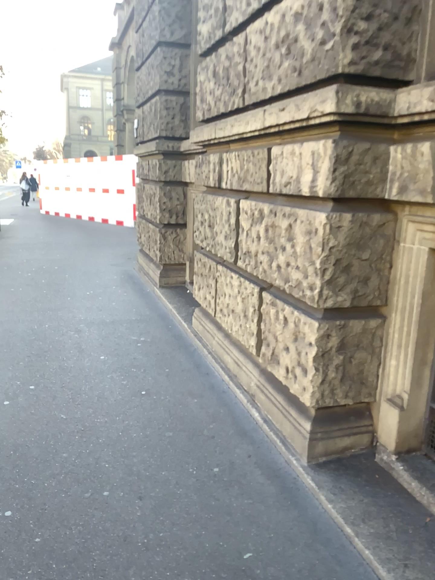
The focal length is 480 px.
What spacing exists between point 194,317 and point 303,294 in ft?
7.08

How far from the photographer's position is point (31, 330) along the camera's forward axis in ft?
14.8

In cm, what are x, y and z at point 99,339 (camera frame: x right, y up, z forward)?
(-104, -50, 427)

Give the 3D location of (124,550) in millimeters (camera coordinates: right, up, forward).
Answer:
(-365, -1061, 1902)

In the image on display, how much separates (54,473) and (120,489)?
0.37 metres

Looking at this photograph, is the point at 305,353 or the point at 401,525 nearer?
the point at 401,525

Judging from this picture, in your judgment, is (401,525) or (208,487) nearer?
(401,525)

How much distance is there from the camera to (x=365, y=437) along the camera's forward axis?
2.46 meters

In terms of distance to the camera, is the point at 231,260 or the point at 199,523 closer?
the point at 199,523

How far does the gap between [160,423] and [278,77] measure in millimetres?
2058

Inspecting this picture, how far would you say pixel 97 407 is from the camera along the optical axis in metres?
3.05

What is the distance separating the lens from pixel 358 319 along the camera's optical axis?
7.55ft

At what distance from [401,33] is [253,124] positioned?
1.01m

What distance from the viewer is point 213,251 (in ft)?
12.5

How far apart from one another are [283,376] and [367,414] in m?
0.48

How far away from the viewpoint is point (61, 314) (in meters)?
4.99

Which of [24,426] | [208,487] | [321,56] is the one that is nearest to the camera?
[321,56]

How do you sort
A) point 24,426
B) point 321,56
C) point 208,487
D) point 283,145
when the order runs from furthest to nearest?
point 24,426
point 283,145
point 208,487
point 321,56

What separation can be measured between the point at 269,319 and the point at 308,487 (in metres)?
0.92

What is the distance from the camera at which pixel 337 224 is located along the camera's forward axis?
2.16m

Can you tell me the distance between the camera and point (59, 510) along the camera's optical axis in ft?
6.97

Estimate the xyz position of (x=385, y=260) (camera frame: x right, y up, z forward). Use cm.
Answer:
(80, 11, 226)

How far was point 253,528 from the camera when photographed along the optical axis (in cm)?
202
